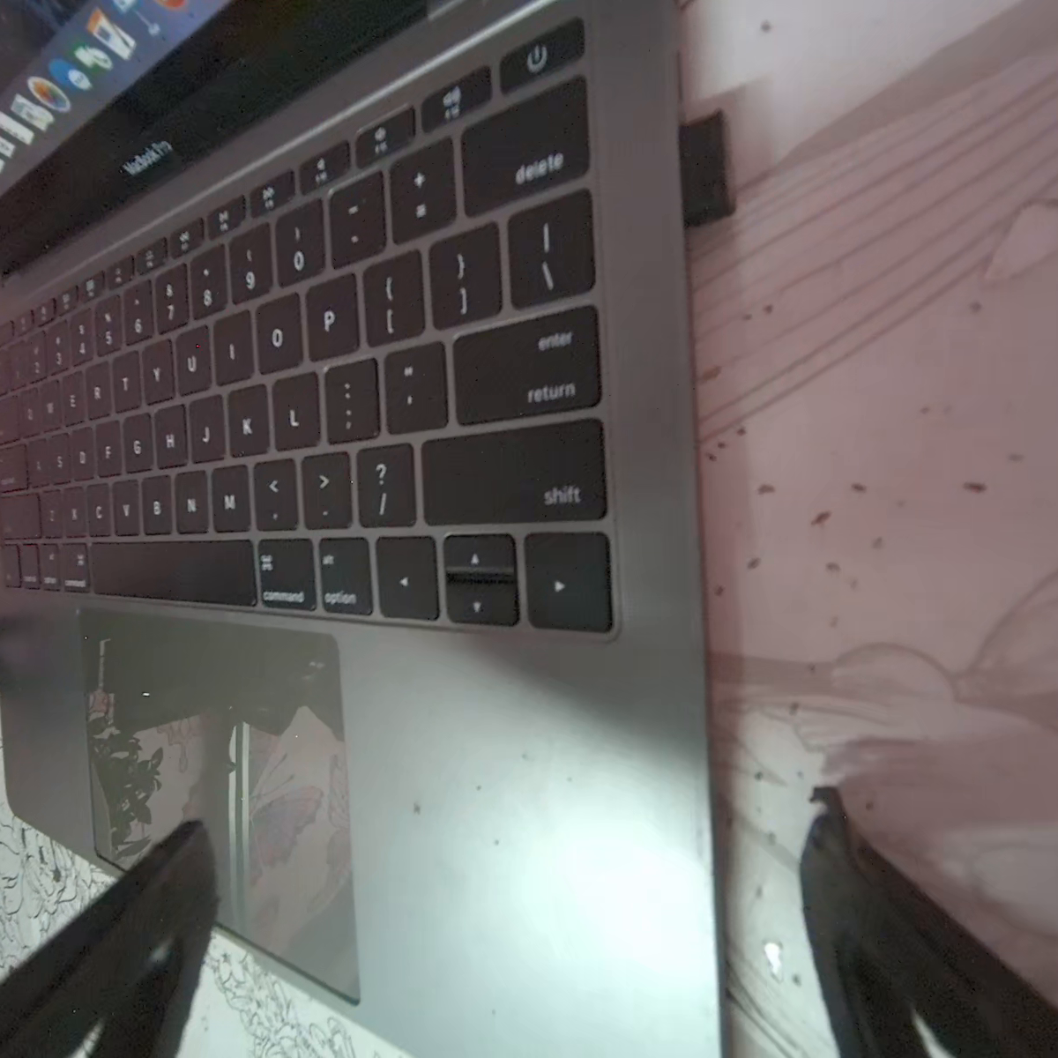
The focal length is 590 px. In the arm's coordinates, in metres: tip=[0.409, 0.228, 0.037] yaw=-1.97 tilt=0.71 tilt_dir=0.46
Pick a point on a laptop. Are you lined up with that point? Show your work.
Laptop: pixel (499, 778)
Going straight down, the gripper lands at: (571, 801)
Error right in the image ≈ -0.017 m
Error up in the image ≈ 0.001 m
Image right, in the arm's axes = (cos(yaw), sin(yaw)) = (cos(-1.97), sin(-1.97)) = (-0.389, -0.921)
Image up, in the arm's axes = (-sin(yaw), cos(yaw)) = (0.921, -0.389)
Move = error right · image right + error up · image up = -0.017 · (-0.389, -0.921) + 0.001 · (0.921, -0.389) = (0.008, 0.015) m
Target = tip + move = (0.409, 0.228) + (0.008, 0.015) = (0.417, 0.243) m
Distance to move = √(0.008² + 0.015²) = 0.017 m
Lined up (within 0.02 m)? 0.017 < 0.02, so yes
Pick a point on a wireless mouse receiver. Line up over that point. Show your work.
Wireless mouse receiver: pixel (704, 169)
Going straight down, the gripper lands at: (571, 801)
Error right in the image ≈ 0.023 m
Error up in the image ≈ 0.105 m
Image right, in the arm's axes = (cos(yaw), sin(yaw)) = (cos(-1.97), sin(-1.97)) = (-0.389, -0.921)
Image up, in the arm's axes = (-sin(yaw), cos(yaw)) = (0.921, -0.389)
Move = error right · image right + error up · image up = 0.023 · (-0.389, -0.921) + 0.105 · (0.921, -0.389) = (0.088, -0.062) m
Target = tip + move = (0.409, 0.228) + (0.088, -0.062) = (0.497, 0.166) m
Distance to move = √(0.088² + (-0.062)²) = 0.108 m
Already lined up (within 0.02 m)? 0.108 ≥ 0.02, so no
